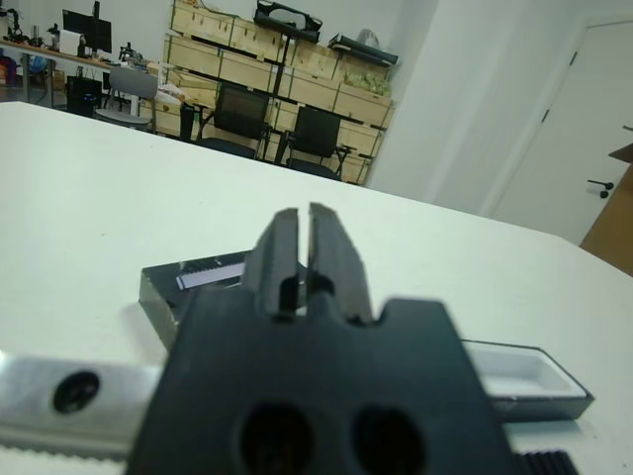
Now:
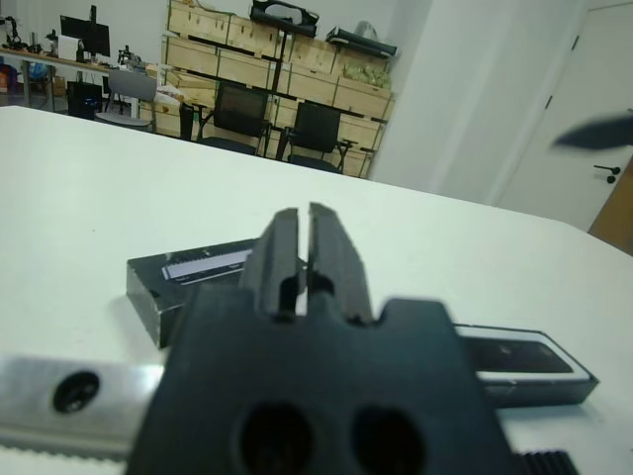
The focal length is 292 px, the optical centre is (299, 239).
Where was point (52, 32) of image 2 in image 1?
[54, 26]
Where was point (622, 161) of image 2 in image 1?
[616, 177]
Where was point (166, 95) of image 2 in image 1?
[167, 94]
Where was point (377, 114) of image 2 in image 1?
[376, 121]
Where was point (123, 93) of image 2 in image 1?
[123, 90]
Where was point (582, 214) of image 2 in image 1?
[574, 228]
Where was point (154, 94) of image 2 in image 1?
[155, 93]
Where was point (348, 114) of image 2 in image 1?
[348, 120]
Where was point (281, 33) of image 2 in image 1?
[284, 37]
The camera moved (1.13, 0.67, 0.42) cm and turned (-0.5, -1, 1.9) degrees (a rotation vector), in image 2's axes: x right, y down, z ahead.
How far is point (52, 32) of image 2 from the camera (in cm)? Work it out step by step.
In image 1: (54, 26)
Lens distortion: too large to triangulate
Depth by eye ≈ 269.6 cm
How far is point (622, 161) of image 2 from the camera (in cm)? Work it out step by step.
In image 1: (616, 177)
Lens distortion: too large to triangulate
Depth by eye ≈ 183.4 cm
